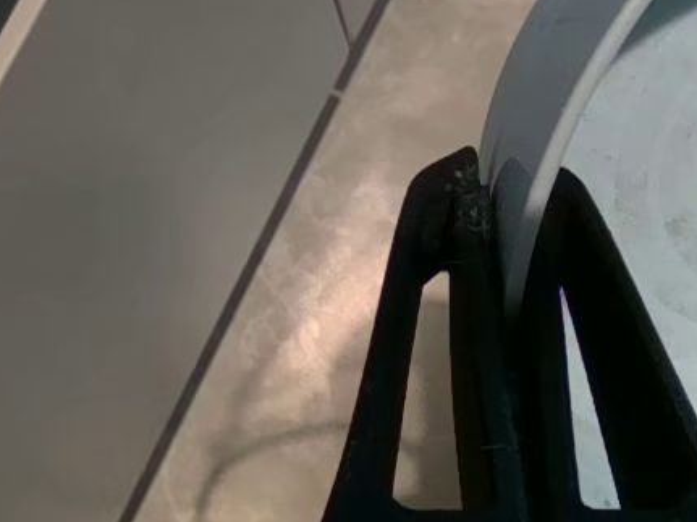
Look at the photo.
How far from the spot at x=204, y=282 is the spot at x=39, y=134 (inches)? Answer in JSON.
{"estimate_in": 8.6}
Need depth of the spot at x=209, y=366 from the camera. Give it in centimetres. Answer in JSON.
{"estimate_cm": 67.9}
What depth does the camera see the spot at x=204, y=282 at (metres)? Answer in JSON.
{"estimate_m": 0.530}
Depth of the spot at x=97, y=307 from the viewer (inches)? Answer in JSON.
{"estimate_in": 16.4}
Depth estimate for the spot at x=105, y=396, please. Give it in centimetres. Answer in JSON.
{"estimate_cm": 46.5}
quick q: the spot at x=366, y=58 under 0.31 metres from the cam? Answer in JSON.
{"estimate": false}
